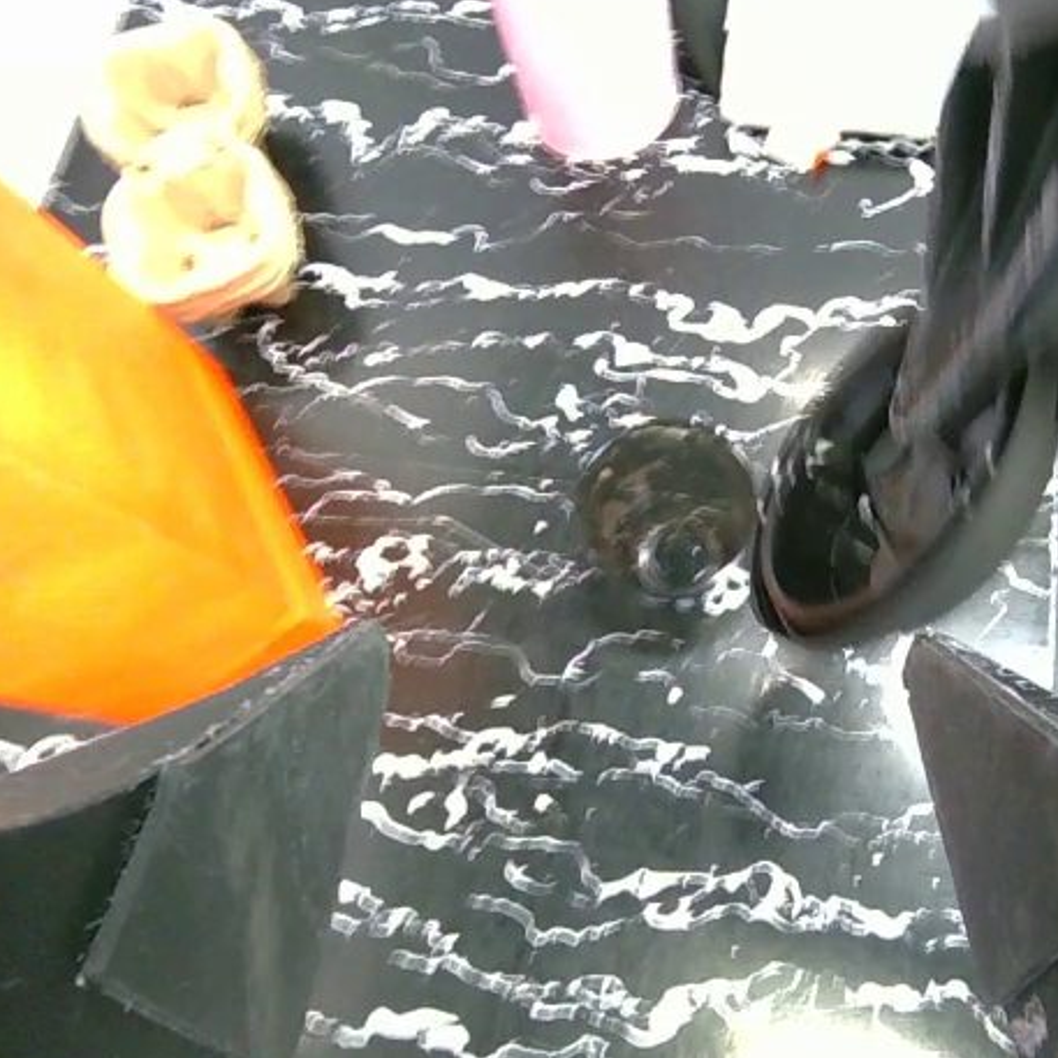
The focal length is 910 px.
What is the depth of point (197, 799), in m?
0.09
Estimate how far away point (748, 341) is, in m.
0.55
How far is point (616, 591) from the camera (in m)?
0.51
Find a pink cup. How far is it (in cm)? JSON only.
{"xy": [589, 38], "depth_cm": 51.5}
